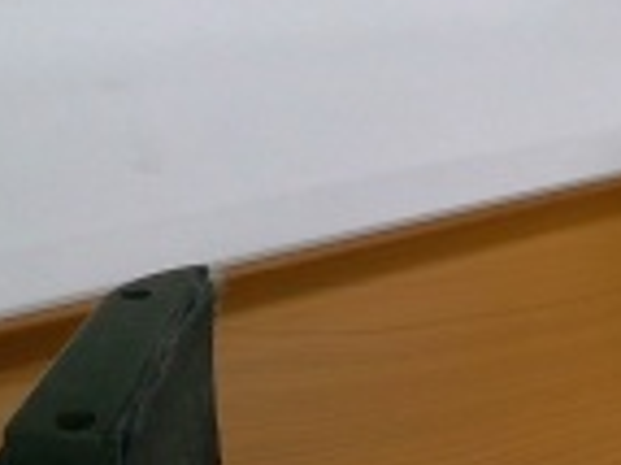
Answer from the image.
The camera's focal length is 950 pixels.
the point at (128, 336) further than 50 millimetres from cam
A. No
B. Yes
B.
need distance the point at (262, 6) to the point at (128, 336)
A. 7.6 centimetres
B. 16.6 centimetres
B.
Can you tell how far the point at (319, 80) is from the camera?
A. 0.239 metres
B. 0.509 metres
A.
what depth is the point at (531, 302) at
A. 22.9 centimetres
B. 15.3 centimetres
A.
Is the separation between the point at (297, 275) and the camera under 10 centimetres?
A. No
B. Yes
A.
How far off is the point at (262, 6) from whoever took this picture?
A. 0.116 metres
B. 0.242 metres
B.
